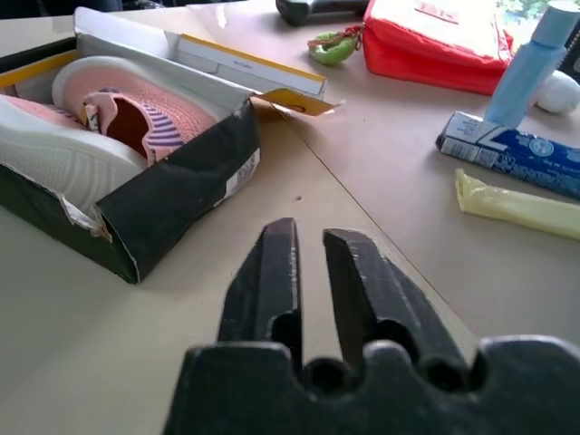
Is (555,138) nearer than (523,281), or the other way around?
(523,281)

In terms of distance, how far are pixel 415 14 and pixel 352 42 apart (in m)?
0.106

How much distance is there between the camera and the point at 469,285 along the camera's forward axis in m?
0.242

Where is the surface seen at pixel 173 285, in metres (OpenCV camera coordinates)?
(-0.068, 0.043, 0.219)

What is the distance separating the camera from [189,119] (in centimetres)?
26.7

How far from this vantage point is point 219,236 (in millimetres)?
253

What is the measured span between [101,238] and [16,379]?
0.260 feet

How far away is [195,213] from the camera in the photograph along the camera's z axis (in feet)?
0.784

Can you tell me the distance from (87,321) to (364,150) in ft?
0.896

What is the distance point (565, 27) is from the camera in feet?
0.996

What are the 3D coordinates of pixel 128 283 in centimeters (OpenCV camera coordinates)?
(-9.5, 4.1, 21.7)

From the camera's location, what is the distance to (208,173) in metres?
0.242

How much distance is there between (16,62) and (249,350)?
0.330 m

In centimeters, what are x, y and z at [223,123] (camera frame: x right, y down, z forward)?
(-4.2, -6.3, 24.4)

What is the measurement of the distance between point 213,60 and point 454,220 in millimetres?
290

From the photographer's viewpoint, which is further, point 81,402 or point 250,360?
point 81,402

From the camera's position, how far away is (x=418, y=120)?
408 mm

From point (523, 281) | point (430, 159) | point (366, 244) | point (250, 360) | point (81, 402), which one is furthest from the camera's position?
point (430, 159)

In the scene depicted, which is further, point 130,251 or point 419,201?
point 419,201

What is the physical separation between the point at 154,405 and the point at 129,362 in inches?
1.08

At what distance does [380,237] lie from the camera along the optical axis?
0.270 m

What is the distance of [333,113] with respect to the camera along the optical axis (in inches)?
15.64

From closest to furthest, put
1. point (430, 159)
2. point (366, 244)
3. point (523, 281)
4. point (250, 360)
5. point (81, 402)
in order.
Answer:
point (250, 360) → point (366, 244) → point (81, 402) → point (523, 281) → point (430, 159)
